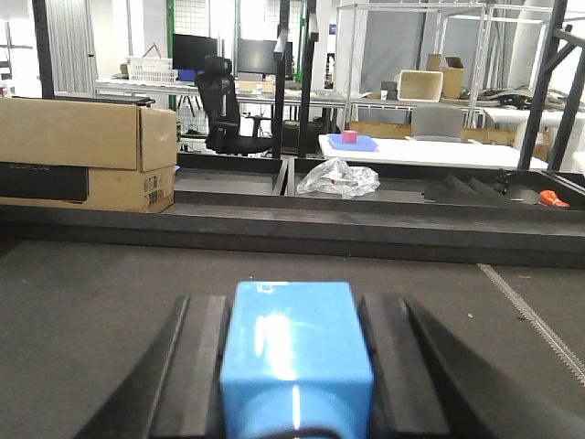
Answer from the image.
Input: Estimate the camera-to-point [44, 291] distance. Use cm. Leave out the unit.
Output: 77.3
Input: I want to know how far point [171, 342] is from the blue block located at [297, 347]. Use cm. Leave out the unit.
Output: 2.5
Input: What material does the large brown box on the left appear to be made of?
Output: The large brown box appears to be made of cardboard.
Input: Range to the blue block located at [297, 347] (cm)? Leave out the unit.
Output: 8.5
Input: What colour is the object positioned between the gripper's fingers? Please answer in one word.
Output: Blue
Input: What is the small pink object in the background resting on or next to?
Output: The small pink object is next to a flat blue item on the white table.
